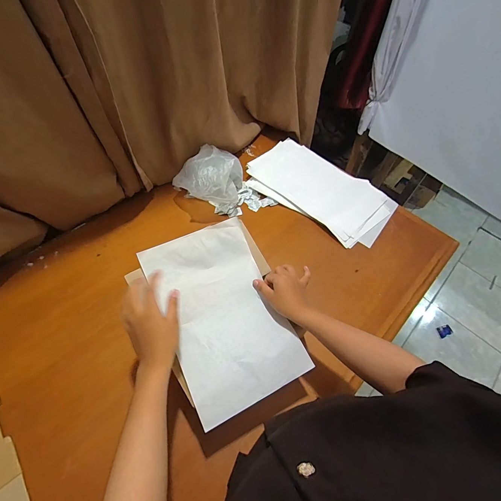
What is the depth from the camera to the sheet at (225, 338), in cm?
51.6
